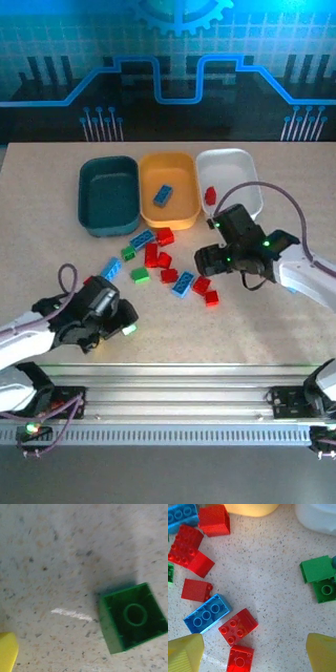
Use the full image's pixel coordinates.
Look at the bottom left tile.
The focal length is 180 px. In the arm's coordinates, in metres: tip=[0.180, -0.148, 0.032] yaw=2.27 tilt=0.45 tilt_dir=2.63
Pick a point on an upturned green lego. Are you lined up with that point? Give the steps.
Upturned green lego: pixel (134, 616)
Going straight down, the gripper lands at: (84, 621)
Offset right in the image ≈ 0.026 m
Offset up in the image ≈ 0.007 m
Image right, in the arm's axes = (cos(yaw), sin(yaw)) = (cos(2.27), sin(2.27)) = (-0.644, 0.765)
Image up, in the arm's axes = (-sin(yaw), cos(yaw)) = (-0.765, -0.644)
Move = offset right × image right + offset up × image up = 0.026 × (-0.644, 0.765) + 0.007 × (-0.765, -0.644) = (-0.022, 0.015) m
Goal = tip + move = (0.180, -0.148) + (-0.022, 0.015) = (0.158, -0.133) m
Length of the move = √((-0.022)² + 0.015²) = 0.027 m
Lined up (within 0.02 m)? 0.027 ≥ 0.02, so no
